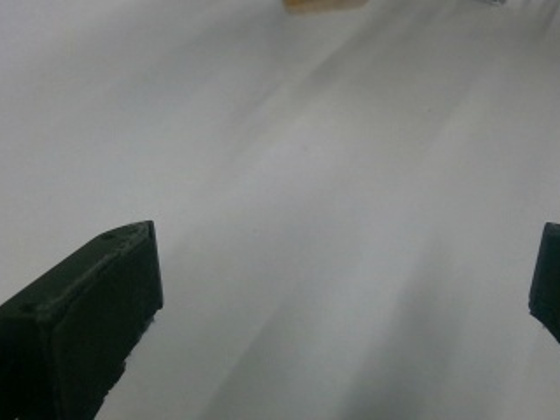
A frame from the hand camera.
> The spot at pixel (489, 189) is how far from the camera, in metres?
Maybe 0.170 metres.
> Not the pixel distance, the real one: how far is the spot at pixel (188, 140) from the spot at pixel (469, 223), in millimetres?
They're about 139 millimetres apart.
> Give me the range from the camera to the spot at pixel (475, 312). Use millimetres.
I'd say 139 millimetres.
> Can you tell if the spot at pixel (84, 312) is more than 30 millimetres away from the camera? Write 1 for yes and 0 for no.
1
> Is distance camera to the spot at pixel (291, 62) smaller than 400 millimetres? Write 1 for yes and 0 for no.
1
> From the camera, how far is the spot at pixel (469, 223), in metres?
It's roughly 0.161 metres from the lens.
